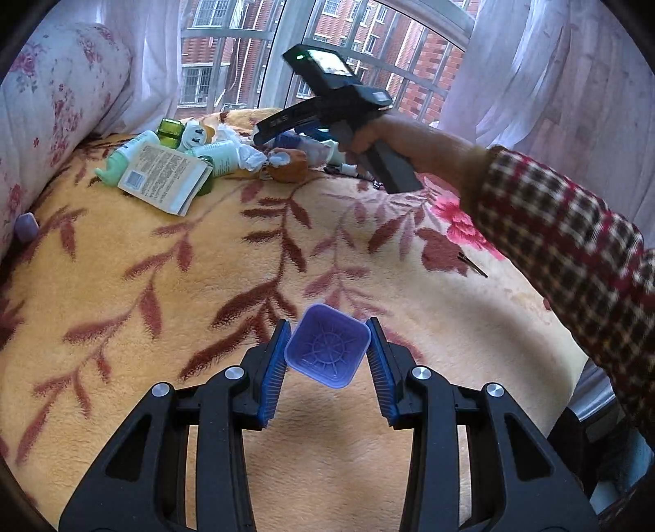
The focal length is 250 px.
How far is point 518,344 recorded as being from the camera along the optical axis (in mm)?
208

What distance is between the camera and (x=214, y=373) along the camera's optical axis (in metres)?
0.13

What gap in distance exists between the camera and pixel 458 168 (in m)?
0.21

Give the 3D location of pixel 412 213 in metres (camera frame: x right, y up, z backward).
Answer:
(0.127, 0.081, -0.365)

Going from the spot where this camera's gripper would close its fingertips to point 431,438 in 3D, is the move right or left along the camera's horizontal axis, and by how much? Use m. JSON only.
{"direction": "right", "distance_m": 0.025}

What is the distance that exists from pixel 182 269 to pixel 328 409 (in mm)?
152

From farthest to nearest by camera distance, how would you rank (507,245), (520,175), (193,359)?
(507,245) > (520,175) > (193,359)

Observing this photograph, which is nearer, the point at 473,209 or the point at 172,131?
the point at 473,209

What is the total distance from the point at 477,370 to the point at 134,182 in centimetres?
38.7

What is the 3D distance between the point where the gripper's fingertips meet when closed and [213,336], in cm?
8.1

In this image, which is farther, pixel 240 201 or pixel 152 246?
pixel 240 201

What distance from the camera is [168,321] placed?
0.15 m

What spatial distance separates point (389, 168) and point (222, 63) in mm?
556

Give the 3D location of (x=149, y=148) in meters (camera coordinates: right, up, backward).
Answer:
(-0.209, 0.138, -0.214)

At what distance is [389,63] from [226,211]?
2.259 ft

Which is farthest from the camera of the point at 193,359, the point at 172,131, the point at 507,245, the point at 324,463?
the point at 172,131

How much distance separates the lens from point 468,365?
6.88 inches

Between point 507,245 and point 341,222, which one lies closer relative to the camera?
point 507,245

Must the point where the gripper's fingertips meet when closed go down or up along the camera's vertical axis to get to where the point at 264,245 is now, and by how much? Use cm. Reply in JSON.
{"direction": "up", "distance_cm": 5.4}

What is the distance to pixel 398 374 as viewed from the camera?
0.250ft

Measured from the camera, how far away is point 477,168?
0.20 m

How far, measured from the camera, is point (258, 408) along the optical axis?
0.06 meters

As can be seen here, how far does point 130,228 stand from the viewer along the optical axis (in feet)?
0.61

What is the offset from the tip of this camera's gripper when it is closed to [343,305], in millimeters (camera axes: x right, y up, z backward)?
(12, 2, -78)

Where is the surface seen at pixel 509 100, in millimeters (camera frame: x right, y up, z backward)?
(568, 525, -508)

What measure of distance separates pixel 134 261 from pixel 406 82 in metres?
0.83

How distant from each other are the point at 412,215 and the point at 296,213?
185 millimetres
